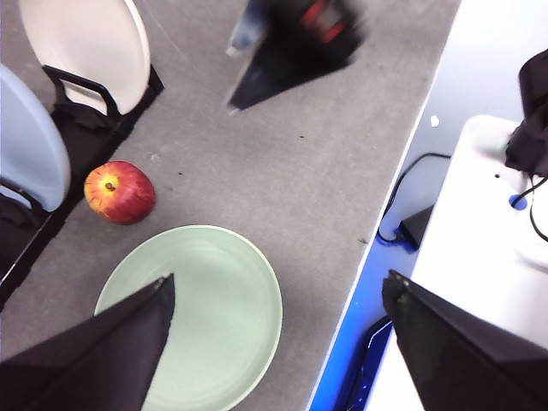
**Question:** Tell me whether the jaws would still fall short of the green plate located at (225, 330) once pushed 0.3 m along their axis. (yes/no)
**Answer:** No.

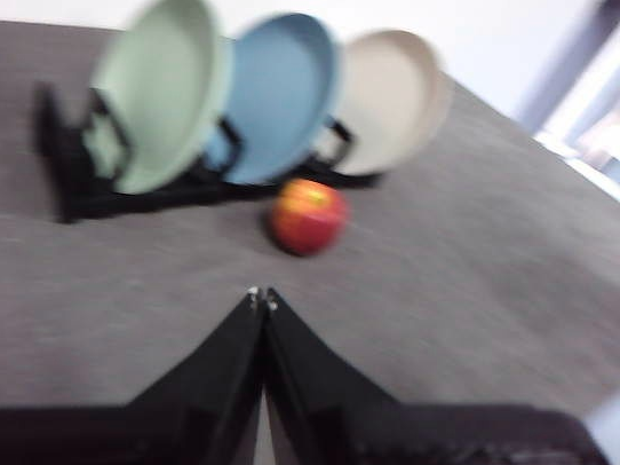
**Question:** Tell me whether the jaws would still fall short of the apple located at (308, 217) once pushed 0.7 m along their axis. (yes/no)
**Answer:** No.

